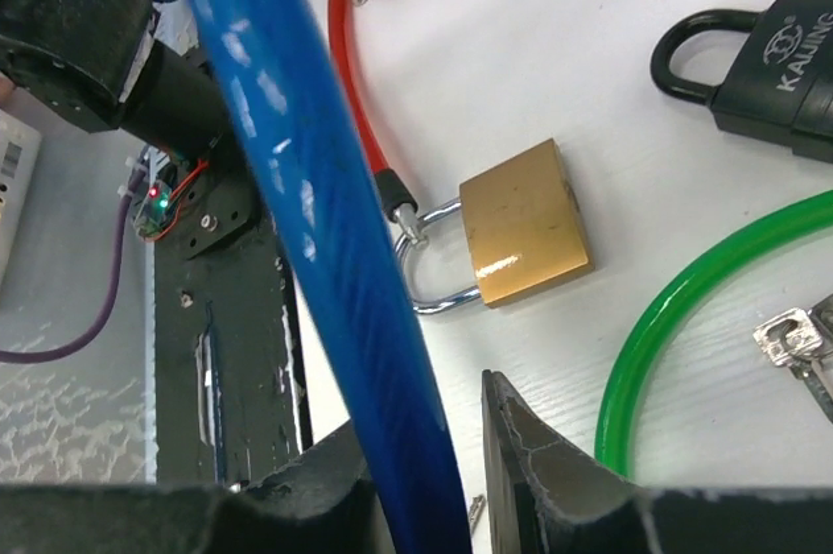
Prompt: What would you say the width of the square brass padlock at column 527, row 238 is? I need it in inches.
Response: 2.0 inches

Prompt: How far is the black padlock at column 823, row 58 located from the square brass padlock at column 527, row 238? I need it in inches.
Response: 4.8 inches

